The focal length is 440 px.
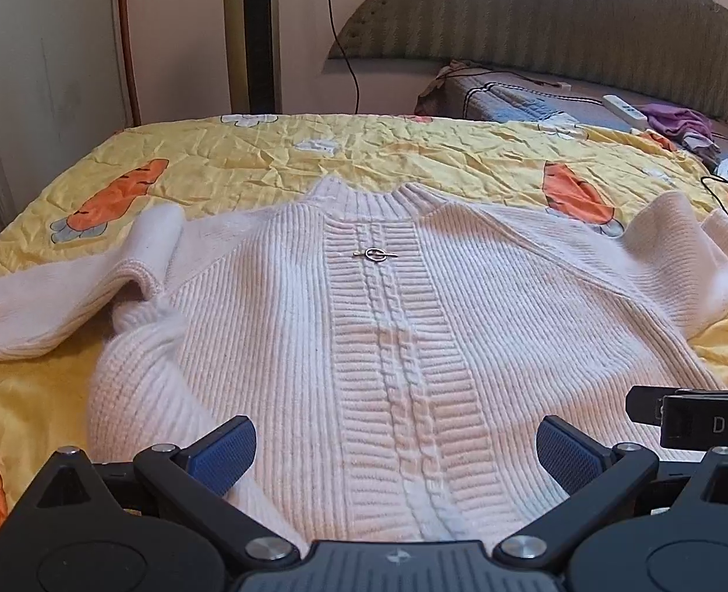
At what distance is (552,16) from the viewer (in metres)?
1.153

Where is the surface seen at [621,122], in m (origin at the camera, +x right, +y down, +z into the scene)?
(0.670, -0.472, 0.947)

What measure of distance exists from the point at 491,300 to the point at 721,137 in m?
1.477

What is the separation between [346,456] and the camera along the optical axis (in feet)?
0.700

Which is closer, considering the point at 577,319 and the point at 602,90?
the point at 577,319

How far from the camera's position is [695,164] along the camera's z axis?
2.031ft

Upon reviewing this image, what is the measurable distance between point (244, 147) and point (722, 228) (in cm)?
65.6

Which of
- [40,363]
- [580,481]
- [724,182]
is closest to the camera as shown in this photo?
[580,481]

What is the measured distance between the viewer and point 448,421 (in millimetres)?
239

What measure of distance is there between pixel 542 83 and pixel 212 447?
1416 millimetres

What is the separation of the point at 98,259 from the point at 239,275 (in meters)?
0.164

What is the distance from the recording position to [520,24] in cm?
118.0

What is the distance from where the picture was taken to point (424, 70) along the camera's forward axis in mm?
1292

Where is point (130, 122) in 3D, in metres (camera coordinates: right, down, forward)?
(-0.826, -0.611, 1.292)

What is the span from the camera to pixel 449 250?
0.376 meters

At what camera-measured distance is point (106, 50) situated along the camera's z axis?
104.7 cm

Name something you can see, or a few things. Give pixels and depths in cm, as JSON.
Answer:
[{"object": "small metal clasp", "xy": [377, 254], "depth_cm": 36.7}, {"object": "grey scalloped headboard", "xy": [578, 10], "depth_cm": 112.7}, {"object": "pale pink knit sweater", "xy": [391, 336], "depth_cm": 29.1}]

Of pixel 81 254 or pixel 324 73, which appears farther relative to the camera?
pixel 324 73
